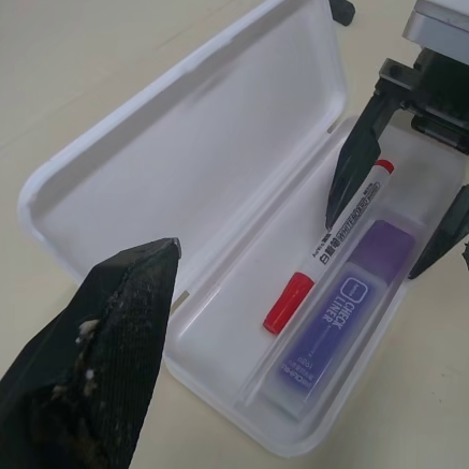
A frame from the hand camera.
> Tell me the width of the purple marker at pixel (374, 265) in the real world. In centimetres, please. Format: JSON
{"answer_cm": 2.3}
> Compute the real length of the purple marker at pixel (374, 265). In centimetres, please. Format: JSON
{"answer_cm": 11.3}
> Estimate the camera's range to the purple marker at pixel (374, 265). In centimetres, please. Format: JSON
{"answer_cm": 22.6}
